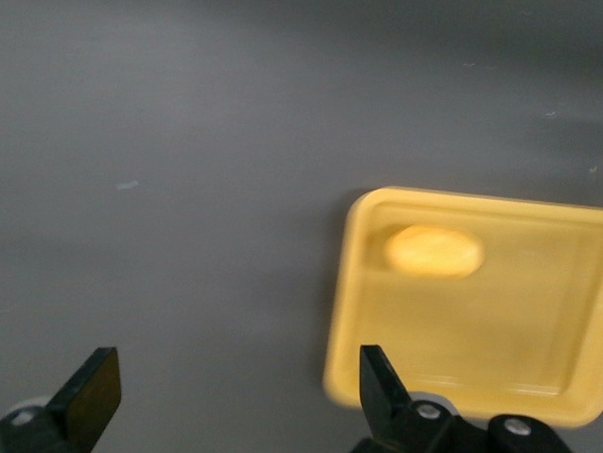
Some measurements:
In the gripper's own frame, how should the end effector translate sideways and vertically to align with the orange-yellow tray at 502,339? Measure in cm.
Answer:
29.5 cm to the right / 11.4 cm down
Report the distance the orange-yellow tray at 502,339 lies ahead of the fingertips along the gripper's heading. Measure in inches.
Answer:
12.6 in
